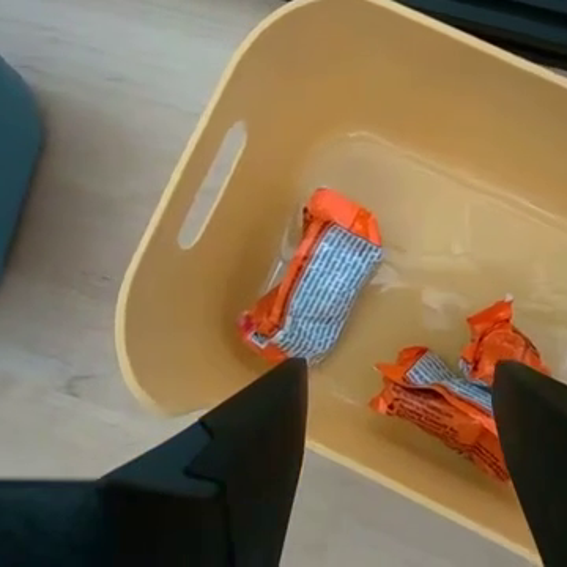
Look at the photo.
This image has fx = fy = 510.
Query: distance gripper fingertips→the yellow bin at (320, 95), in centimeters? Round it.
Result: 13
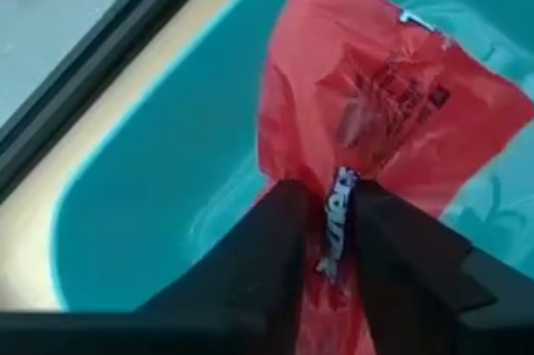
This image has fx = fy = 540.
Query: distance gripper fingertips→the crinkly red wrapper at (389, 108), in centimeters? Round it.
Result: 2
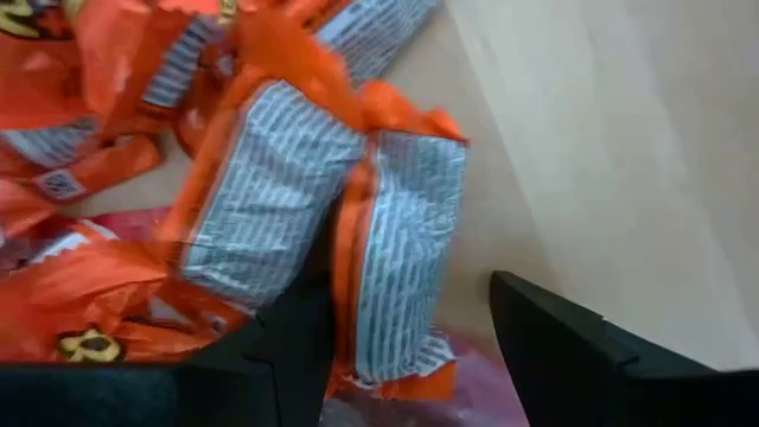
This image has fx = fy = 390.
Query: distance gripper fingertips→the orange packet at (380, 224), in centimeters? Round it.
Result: 4
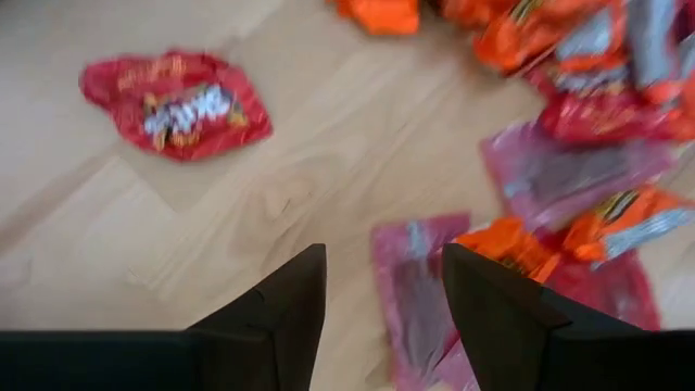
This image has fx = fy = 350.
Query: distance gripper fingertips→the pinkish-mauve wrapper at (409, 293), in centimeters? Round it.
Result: 11
